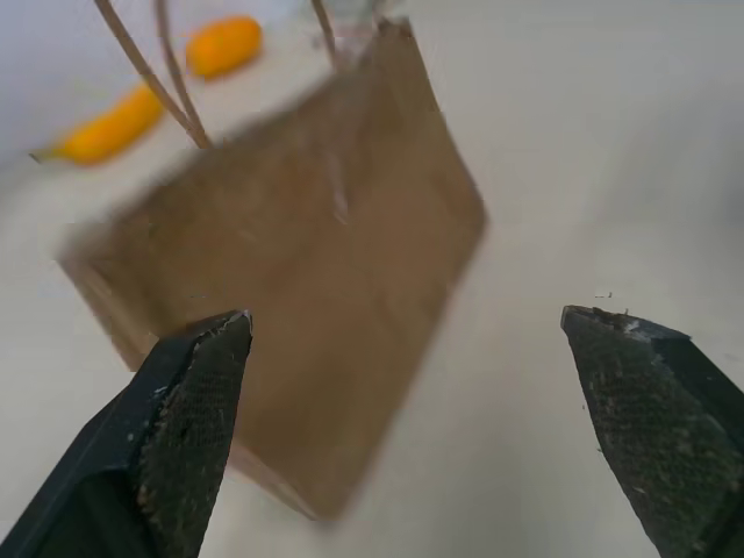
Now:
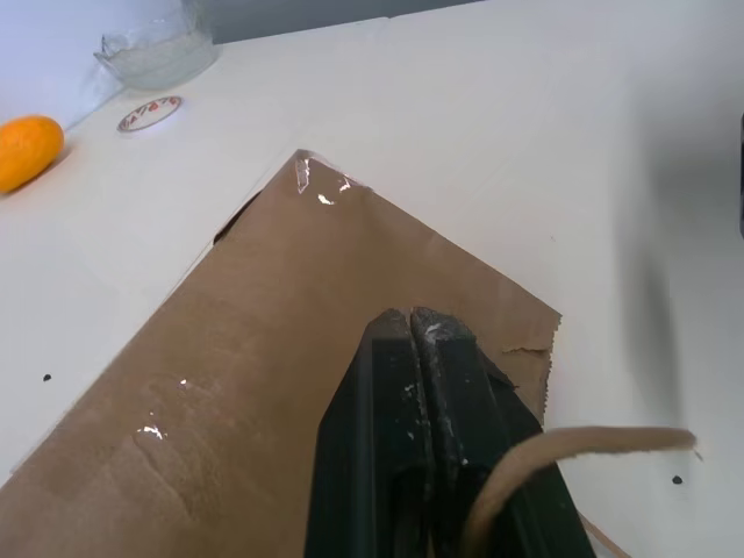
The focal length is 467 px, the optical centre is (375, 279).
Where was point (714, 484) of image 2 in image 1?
out of view
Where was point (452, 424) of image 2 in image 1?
on the gripper
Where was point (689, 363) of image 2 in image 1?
out of view
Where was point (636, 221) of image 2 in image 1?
out of view
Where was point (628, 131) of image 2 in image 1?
out of view
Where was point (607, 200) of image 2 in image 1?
out of view
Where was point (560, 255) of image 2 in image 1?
out of view
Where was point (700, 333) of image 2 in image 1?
out of view
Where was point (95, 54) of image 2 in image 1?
out of view
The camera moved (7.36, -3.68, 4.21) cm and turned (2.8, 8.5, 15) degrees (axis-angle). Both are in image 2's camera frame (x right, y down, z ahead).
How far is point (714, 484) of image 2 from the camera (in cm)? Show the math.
Same point in image 1: out of view, so can't triangulate
Depth by eye ≈ 16.0 cm
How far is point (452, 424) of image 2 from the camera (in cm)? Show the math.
Same point in image 1: it moves with the camera, so can't triangulate
Depth by eye ≈ 6.1 cm
